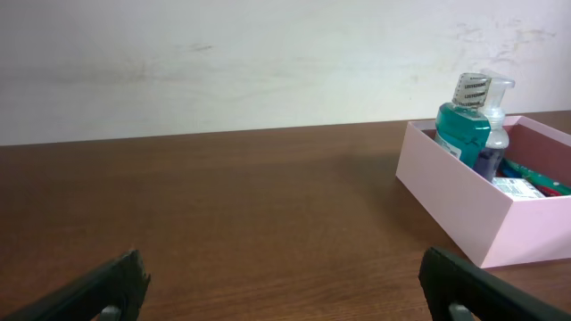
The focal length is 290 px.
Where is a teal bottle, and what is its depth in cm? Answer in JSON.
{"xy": [462, 124], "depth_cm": 32.9}
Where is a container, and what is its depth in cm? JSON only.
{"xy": [506, 231], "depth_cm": 27.9}
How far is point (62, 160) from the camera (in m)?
0.513
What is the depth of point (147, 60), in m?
0.536
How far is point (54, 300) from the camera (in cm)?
6.2
